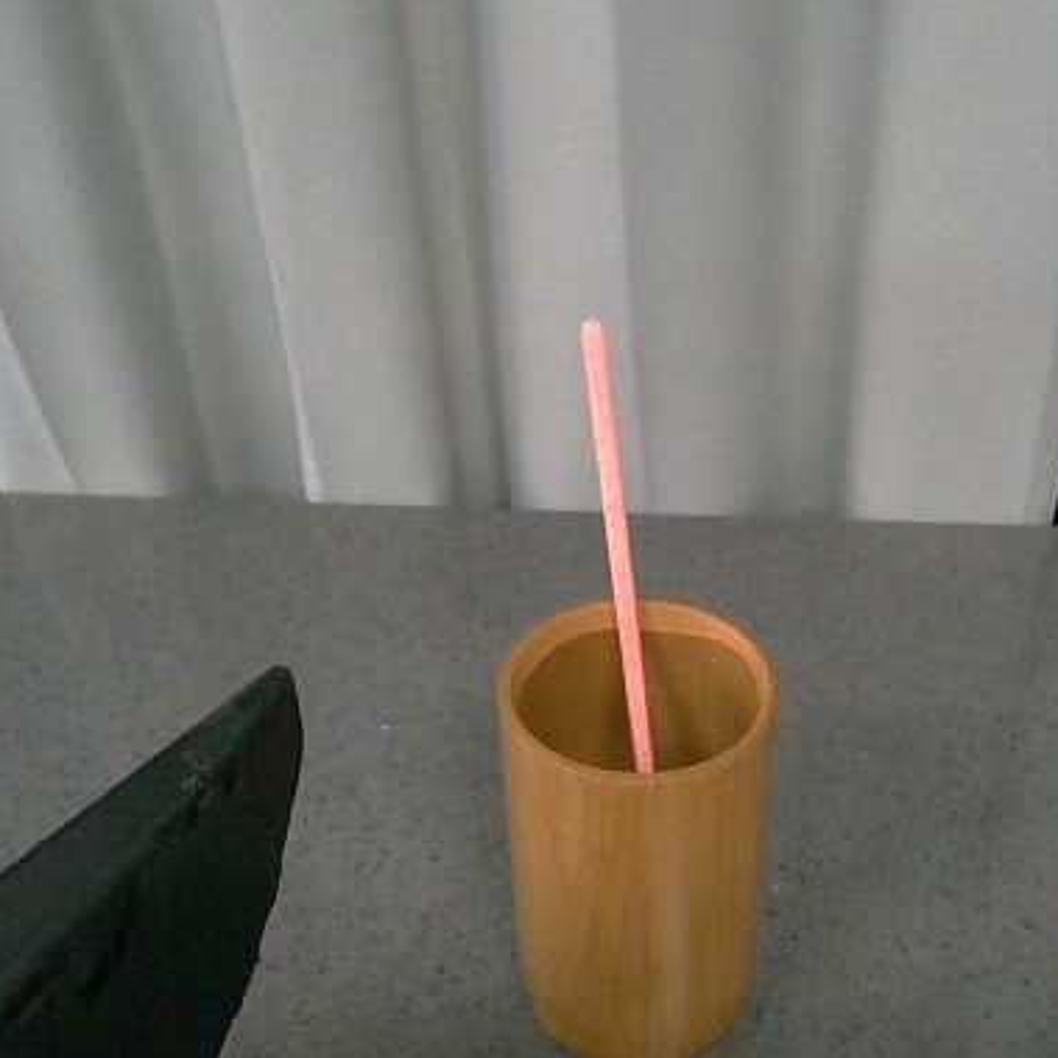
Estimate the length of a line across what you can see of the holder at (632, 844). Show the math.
Actual span ≈ 7.3 cm
Opposite edges: (512, 834), (763, 834)
Apparent span = 763 - 512 = 251 px
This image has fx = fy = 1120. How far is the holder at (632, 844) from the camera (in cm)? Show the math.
Distance = focal length · actual span / apparent span = 1120 · 7.3 / 251 = 32.6 cm
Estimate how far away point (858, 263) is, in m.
0.58
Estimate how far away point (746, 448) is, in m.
0.64
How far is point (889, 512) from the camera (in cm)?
64.4
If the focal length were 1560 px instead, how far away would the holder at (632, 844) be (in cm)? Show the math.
Distance = focal length · actual span / apparent span = 1560 · 7.3 / 251 = 45.4 cm
